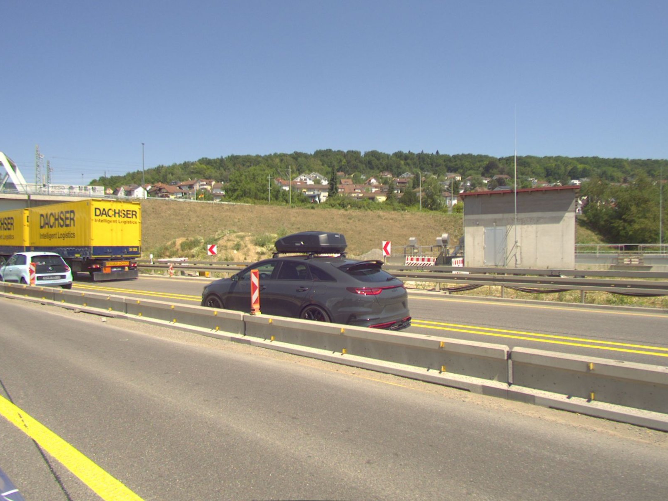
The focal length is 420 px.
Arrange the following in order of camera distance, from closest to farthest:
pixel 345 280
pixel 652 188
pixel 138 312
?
pixel 345 280, pixel 138 312, pixel 652 188

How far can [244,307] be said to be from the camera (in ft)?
25.7

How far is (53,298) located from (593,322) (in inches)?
530

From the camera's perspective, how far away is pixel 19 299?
12504mm

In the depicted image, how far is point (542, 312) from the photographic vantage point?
9872 millimetres

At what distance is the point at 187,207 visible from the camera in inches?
2355

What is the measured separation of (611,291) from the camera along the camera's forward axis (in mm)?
11665

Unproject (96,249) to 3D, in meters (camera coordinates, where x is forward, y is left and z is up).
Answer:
(18.41, 10.88, 0.04)

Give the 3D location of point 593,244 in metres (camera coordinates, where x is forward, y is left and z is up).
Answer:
(32.89, -19.51, 0.43)

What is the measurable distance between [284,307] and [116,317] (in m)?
4.50

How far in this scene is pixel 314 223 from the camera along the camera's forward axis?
65.7 metres

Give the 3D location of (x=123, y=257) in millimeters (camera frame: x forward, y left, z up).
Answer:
(19857, 10352, -348)

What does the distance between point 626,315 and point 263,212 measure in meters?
58.5

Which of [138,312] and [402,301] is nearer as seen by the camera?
[402,301]

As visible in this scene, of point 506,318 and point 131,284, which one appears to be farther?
point 131,284

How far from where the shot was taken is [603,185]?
8167cm

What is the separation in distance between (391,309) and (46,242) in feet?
75.5

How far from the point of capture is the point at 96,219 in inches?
737

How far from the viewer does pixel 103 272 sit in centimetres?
2201

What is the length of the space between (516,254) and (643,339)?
1849cm

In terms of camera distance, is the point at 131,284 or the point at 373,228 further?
the point at 373,228

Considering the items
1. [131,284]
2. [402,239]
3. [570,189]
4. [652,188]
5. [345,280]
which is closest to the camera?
[345,280]

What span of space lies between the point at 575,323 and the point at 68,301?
12.1 metres
